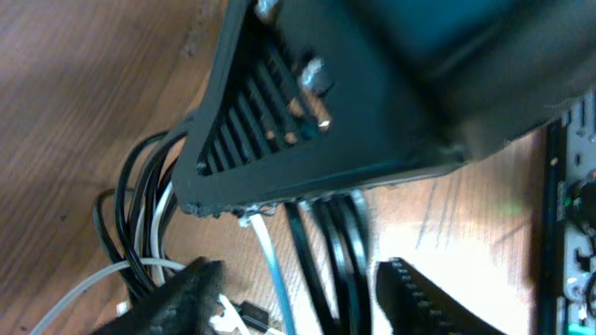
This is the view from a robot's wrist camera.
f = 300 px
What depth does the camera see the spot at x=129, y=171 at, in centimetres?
Around 26.0 cm.
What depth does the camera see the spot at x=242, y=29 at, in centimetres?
Around 6.8 cm.
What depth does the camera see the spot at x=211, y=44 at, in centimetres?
Around 31.4 cm.
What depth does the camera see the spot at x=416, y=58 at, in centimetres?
Around 4.1 cm.
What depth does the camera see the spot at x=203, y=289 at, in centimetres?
Around 7.3 cm.
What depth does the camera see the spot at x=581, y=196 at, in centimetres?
Around 31.7 cm.
